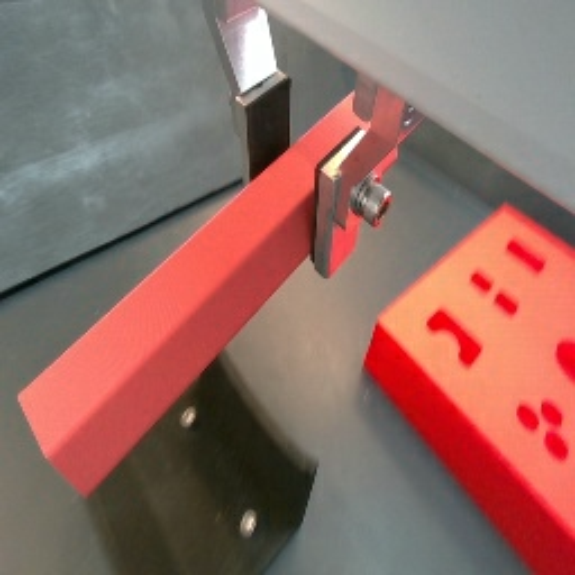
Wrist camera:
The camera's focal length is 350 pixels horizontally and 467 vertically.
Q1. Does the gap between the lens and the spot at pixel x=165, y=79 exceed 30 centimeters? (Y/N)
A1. Y

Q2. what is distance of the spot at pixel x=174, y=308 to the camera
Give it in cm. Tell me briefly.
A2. It's roughly 11.9 centimeters from the lens.

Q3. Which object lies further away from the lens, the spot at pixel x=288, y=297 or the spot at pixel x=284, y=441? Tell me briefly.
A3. The farther one is the spot at pixel x=288, y=297.

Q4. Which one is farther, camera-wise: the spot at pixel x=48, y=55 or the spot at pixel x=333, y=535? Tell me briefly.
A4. The spot at pixel x=48, y=55 is farther.

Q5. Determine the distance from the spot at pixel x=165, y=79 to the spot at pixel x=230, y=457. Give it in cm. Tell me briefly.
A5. My estimate is 33.8 centimeters.

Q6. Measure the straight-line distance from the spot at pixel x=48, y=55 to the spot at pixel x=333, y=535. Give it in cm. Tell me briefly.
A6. I'd say 43.1 centimeters.

